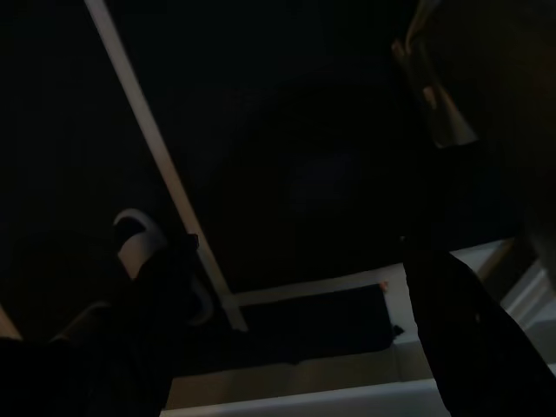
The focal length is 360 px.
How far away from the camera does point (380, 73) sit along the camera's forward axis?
0.473 metres

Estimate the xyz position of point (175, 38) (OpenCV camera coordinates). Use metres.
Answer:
(-0.153, -0.236, 0.500)

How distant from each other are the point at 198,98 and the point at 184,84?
2.8 centimetres

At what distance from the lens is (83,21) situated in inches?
19.85

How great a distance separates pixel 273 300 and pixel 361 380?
0.633ft

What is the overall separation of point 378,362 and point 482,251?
0.248 m

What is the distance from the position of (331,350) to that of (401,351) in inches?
4.73

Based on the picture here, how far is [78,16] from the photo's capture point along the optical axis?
504mm

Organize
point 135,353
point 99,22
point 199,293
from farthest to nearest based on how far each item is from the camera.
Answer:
1. point 199,293
2. point 99,22
3. point 135,353

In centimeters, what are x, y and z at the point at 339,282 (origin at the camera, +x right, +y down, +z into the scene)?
(9.4, 13.0, 58.5)

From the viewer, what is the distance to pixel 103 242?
61.3 centimetres

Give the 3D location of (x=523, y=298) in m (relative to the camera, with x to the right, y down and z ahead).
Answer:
(0.322, 0.126, 0.468)

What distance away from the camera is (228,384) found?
64.4cm

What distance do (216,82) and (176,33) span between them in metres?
0.087

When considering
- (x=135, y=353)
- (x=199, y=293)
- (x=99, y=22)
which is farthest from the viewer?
(x=199, y=293)

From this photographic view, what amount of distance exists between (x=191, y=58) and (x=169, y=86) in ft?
0.172

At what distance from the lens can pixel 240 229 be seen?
0.578m

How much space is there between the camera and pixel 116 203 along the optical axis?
1.930 ft

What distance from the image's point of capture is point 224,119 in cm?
52.3

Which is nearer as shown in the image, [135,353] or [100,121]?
[135,353]

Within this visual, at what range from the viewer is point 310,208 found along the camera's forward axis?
54.9 cm

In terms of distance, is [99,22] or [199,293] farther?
[199,293]
